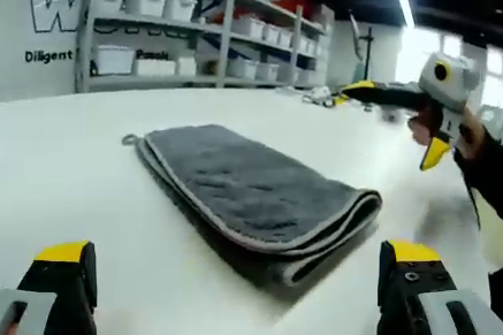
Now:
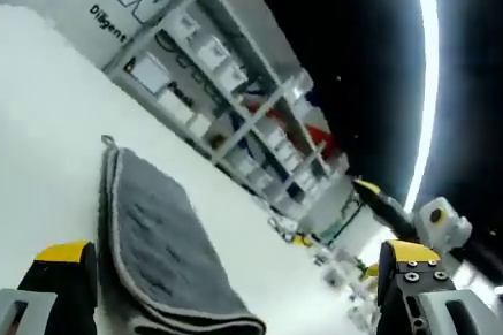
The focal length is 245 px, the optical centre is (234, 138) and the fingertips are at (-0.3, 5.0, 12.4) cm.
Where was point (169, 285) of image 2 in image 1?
[286, 218]
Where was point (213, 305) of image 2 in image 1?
[327, 208]
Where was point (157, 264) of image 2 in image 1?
[258, 208]
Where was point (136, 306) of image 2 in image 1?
[278, 259]
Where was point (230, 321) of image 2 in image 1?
[352, 209]
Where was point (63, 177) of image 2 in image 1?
[118, 199]
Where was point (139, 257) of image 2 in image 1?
[244, 214]
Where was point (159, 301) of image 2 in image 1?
[291, 238]
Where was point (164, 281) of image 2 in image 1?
[277, 219]
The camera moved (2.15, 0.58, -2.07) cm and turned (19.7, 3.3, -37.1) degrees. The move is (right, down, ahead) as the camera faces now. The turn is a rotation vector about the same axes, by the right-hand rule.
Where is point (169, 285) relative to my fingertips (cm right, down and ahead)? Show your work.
Same point in image 1: (286, 218)
Lens distortion: too large to triangulate
Depth by eye: about 18.8 cm
Right of the camera: about -5.9 cm
Down from the camera: about 13.4 cm
Offset = (right, down, depth) - fingertips = (-5.9, 13.4, 18.8) - (-0.3, 5.0, 12.4) = (-5.6, 8.4, 6.4) cm
Would closing now pinch that exact spot? no
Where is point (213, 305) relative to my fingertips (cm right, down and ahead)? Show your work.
Same point in image 1: (327, 208)
Lens distortion: too large to triangulate
Depth by eye: about 20.4 cm
Right of the camera: about -2.1 cm
Down from the camera: about 16.8 cm
Offset = (right, down, depth) - fingertips = (-2.1, 16.8, 20.4) - (-0.3, 5.0, 12.4) = (-1.8, 11.8, 8.0) cm
Would closing now pinch that exact spot? no
